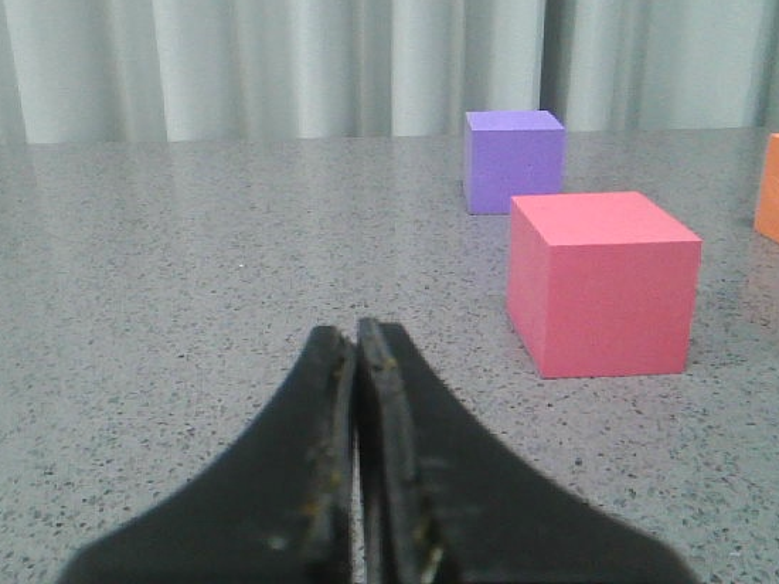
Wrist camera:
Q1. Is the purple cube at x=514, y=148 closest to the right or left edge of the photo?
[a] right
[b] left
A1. [a]

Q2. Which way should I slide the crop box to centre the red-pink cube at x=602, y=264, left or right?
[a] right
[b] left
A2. [a]

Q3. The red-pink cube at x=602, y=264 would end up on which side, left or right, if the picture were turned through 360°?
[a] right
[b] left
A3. [a]

